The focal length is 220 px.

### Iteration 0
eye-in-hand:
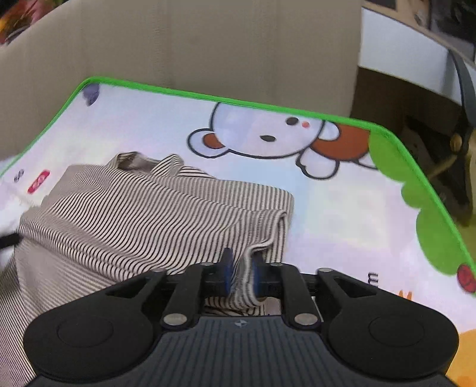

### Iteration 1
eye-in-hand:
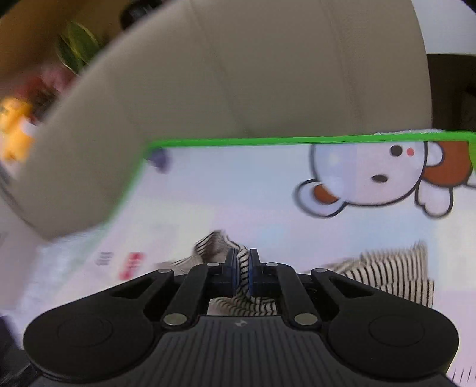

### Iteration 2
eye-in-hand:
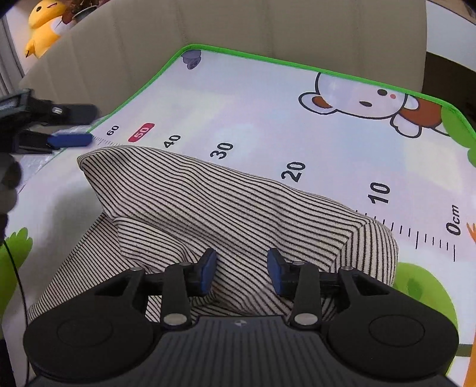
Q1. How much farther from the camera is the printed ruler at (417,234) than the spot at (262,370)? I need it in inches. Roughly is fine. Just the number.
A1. 4

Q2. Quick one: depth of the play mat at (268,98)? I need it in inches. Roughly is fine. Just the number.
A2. 14

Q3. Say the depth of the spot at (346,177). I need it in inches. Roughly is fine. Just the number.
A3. 8

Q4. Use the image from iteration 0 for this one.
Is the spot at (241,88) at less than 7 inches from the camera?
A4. no

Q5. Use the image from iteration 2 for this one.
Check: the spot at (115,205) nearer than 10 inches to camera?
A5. yes

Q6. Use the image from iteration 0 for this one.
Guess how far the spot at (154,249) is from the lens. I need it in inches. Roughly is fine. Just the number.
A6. 6

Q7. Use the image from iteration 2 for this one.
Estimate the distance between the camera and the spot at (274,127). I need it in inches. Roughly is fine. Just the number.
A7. 12

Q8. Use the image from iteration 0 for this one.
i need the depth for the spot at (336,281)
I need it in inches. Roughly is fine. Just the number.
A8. 3

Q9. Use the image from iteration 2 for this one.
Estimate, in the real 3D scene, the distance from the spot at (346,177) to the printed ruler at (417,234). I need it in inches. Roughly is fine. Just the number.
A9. 4

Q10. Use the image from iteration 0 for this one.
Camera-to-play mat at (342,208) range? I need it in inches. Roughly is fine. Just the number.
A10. 8

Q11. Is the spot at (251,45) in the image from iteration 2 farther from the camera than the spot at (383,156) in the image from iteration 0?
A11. yes

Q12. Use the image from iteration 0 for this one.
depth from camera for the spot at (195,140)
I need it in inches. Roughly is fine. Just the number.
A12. 12

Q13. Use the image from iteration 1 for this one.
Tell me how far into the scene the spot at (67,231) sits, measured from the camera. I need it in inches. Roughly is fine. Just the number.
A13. 24

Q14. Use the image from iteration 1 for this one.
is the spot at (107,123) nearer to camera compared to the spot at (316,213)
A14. no

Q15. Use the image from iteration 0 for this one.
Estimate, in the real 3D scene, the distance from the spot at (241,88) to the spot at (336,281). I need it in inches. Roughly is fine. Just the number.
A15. 14

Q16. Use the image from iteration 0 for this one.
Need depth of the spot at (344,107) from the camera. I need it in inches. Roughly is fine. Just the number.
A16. 14

